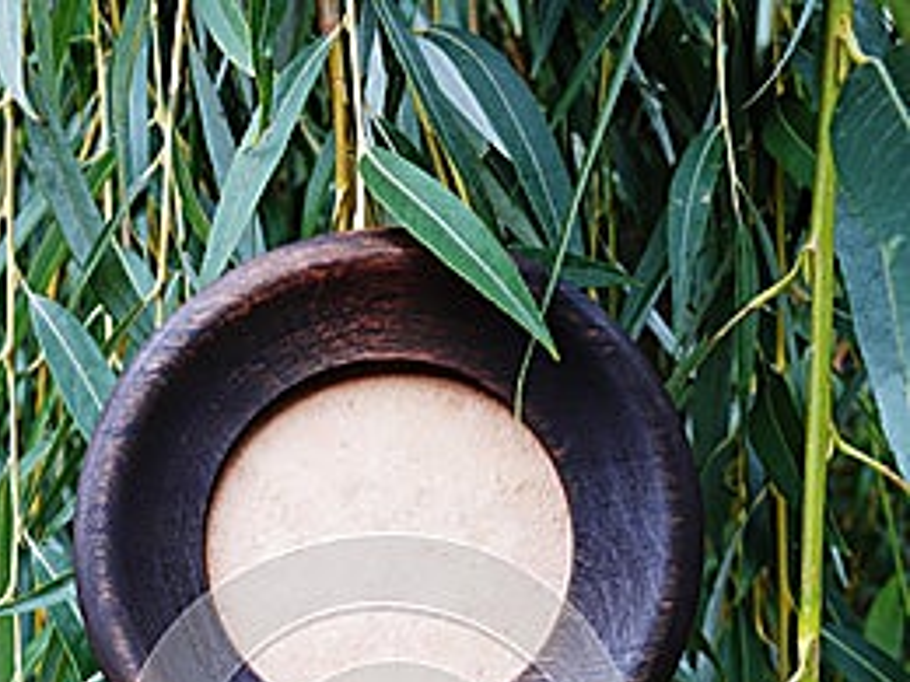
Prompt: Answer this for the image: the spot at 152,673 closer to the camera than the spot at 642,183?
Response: Yes

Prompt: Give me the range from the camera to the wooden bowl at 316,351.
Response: 90.1 cm

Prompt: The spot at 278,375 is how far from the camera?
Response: 90.4 cm

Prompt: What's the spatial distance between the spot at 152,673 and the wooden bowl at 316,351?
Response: 9.3 cm

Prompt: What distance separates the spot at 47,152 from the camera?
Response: 99.3 cm

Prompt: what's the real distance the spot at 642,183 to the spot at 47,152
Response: 25.7 cm

